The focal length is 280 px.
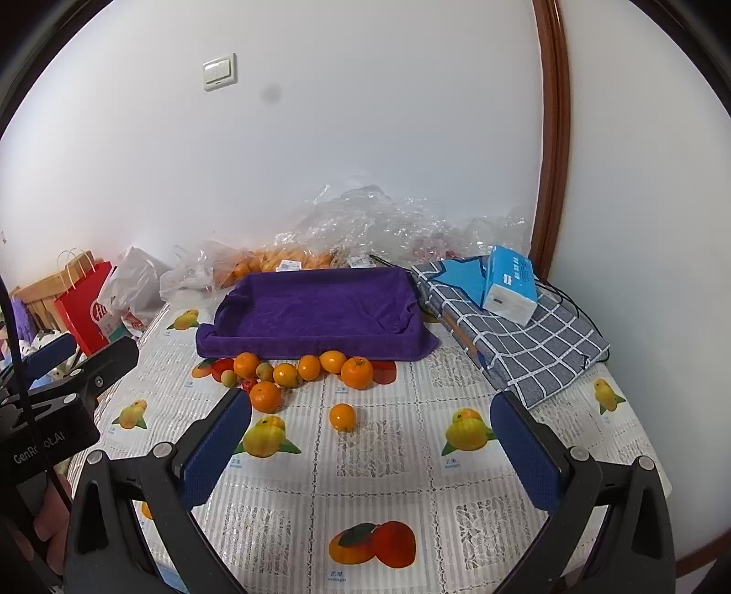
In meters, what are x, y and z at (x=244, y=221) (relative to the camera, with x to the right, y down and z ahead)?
(-0.323, -0.227, 0.641)

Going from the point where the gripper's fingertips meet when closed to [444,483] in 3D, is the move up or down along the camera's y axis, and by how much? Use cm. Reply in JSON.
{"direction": "down", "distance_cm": 14.5}

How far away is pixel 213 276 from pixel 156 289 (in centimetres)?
31.2

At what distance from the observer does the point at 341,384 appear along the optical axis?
37.3 cm

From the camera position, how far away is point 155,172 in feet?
1.743

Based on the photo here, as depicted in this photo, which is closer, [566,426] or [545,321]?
[566,426]

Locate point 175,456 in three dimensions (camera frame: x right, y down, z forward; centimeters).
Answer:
(-5.9, 4.4, 6.1)

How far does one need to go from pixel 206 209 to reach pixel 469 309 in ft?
2.199

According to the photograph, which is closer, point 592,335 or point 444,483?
point 444,483

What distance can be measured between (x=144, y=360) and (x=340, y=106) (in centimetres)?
66.3

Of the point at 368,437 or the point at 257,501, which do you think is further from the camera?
the point at 368,437

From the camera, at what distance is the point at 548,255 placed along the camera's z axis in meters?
0.651

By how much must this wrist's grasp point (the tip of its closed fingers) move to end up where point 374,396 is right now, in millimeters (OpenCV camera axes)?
(4, 75, 227)

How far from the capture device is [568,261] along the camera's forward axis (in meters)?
0.587

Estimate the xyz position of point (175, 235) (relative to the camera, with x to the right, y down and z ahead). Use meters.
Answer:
(-0.560, -0.217, 0.642)

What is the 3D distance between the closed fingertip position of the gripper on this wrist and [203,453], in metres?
0.081

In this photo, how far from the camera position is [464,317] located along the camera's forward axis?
402 mm

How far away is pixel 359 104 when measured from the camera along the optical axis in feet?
1.636

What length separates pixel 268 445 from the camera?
0.955 ft

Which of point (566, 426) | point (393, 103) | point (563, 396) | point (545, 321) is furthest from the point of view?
point (393, 103)

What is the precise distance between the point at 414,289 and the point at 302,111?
1.546 ft

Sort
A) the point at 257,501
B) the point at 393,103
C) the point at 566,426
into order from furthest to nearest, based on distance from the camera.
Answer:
the point at 393,103 → the point at 566,426 → the point at 257,501

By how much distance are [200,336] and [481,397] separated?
1.425 feet

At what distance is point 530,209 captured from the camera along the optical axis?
634 millimetres

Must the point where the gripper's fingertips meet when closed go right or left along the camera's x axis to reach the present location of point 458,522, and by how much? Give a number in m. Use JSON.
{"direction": "right", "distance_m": 0.085}

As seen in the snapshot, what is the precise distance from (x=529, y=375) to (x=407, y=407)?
0.170 m

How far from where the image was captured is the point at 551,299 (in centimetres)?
45.7
